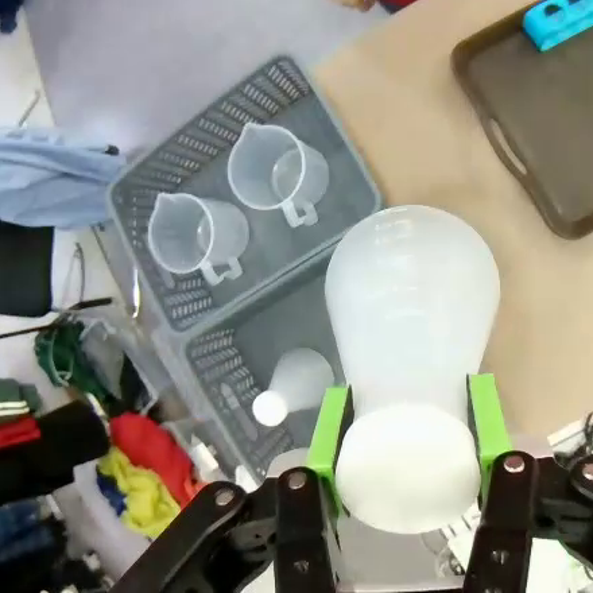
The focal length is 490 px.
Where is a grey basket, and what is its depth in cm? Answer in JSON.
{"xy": [275, 95], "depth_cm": 59.5}
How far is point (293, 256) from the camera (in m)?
0.65
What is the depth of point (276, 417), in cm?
52.7
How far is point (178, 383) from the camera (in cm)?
173.0
